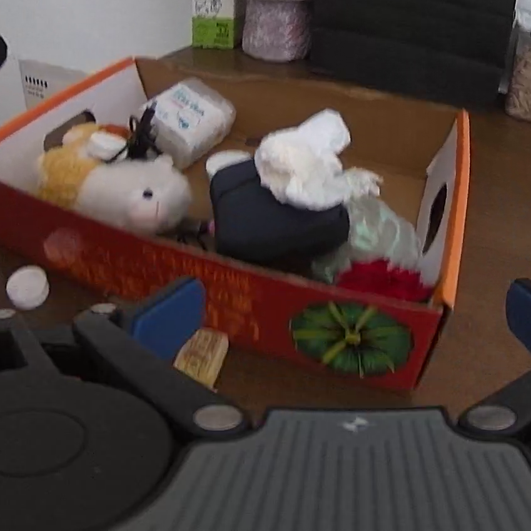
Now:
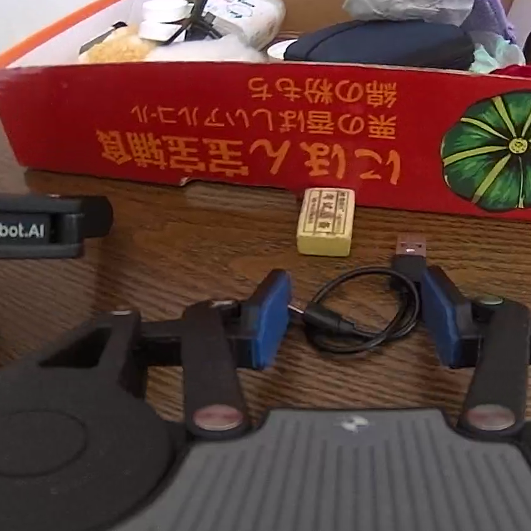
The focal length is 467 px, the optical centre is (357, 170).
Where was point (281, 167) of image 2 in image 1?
hidden
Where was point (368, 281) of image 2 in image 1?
hidden
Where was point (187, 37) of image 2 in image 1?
[129, 155]
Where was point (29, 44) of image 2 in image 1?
[0, 134]
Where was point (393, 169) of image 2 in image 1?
[254, 330]
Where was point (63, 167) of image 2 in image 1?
[19, 253]
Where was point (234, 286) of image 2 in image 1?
hidden
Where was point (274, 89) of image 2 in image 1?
[161, 259]
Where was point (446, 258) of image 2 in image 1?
hidden
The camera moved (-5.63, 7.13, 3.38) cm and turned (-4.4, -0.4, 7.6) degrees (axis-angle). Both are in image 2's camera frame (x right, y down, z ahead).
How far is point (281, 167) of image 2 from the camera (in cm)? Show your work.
Match in image 1: hidden, so can't triangulate
Depth by eye ≈ 20.8 cm
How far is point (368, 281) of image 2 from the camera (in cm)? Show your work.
Match in image 1: hidden, so can't triangulate
Depth by eye ≈ 18.1 cm
